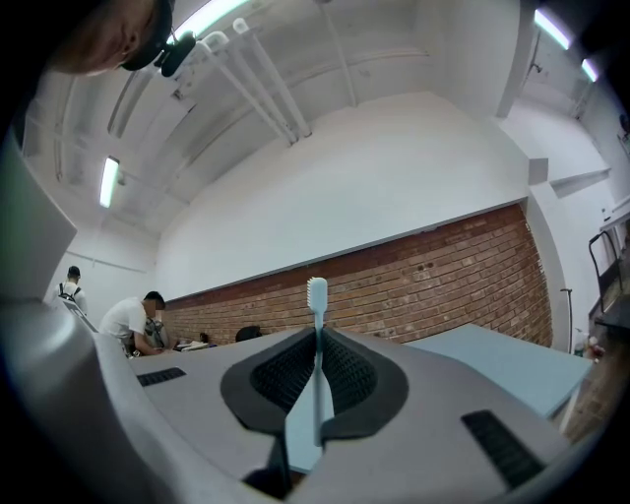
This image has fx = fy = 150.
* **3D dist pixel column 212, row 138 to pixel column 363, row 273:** 2449 mm
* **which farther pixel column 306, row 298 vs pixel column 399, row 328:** pixel column 306, row 298
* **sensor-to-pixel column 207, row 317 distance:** 1570 mm
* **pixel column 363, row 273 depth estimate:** 1028 mm
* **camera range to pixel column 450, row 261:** 815 mm
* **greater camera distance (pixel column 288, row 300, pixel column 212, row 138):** pixel column 212, row 138
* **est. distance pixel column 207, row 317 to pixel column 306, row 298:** 1469 mm
